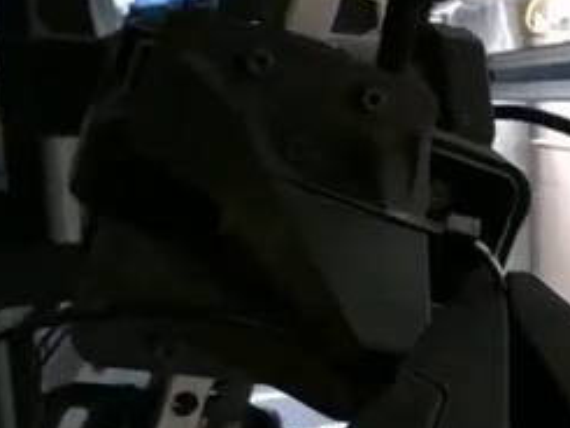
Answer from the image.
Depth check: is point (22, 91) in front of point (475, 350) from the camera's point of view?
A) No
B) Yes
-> A) No
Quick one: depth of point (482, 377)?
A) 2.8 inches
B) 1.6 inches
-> A) 2.8 inches
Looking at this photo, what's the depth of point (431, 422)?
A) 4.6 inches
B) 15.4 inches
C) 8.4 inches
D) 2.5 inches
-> D) 2.5 inches
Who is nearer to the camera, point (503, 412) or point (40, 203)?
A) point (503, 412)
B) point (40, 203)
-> A) point (503, 412)
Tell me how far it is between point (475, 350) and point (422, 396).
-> 0.5 inches.
